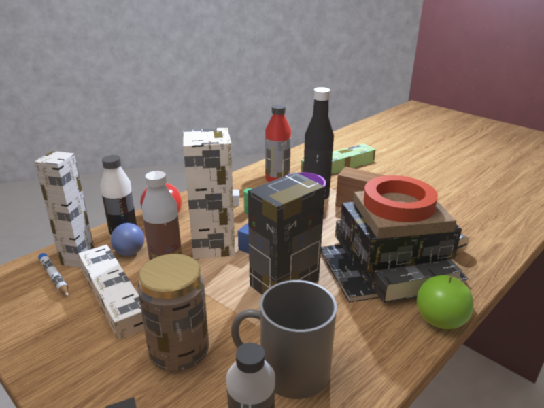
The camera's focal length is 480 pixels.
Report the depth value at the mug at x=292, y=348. 54.1 centimetres
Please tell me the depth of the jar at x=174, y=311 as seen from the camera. 56.4 centimetres
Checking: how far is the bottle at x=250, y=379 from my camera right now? 48.9 centimetres
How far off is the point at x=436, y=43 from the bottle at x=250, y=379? 136.6 centimetres
